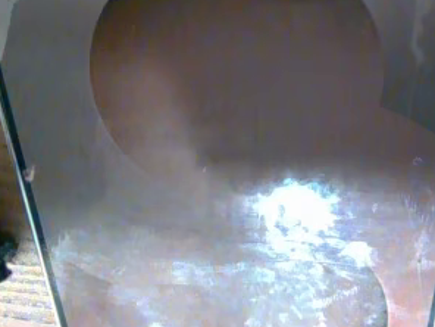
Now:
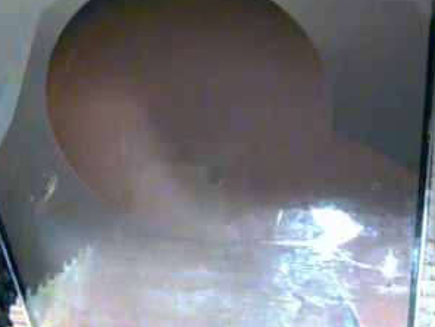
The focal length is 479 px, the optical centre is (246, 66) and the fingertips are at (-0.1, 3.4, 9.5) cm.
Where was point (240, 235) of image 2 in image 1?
[275, 207]
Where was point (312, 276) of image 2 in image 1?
[344, 250]
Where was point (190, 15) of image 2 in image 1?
out of view
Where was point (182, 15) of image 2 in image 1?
out of view
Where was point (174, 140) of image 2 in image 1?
[211, 110]
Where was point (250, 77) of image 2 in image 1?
[306, 49]
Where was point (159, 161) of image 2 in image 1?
[193, 130]
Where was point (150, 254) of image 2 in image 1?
[182, 225]
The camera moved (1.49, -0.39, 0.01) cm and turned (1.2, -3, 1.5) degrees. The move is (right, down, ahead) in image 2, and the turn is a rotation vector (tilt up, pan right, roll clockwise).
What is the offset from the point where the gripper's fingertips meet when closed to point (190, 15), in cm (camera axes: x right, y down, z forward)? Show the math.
Match in image 1: out of view, so can't triangulate
Depth ≈ 7.9 cm
Right of the camera = (x - centre x) · depth / focal length = (190 - 246) · 7.9 / 479 = -0.9 cm
Down from the camera = (y - centre y) · depth / focal length = (15 - 66) · 7.9 / 479 = -0.8 cm
From the fingertips = (right, down, depth) - fingertips = (-0.9, -0.8, 7.9) - (-0.1, 3.4, 9.5) = (-0.8, -4.2, -1.6) cm
Would closing now pinch that exact spot? no
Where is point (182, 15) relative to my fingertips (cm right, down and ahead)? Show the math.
Match in image 1: out of view, so can't triangulate
Depth ≈ 7.9 cm
Right of the camera = (x - centre x) · depth / focal length = (182 - 246) · 7.9 / 479 = -1.1 cm
Down from the camera = (y - centre y) · depth / focal length = (15 - 66) · 7.9 / 479 = -0.8 cm
From the fingertips = (right, down, depth) - fingertips = (-1.1, -0.8, 7.9) - (-0.1, 3.4, 9.5) = (-1.0, -4.2, -1.6) cm
Would closing now pinch that exact spot? no
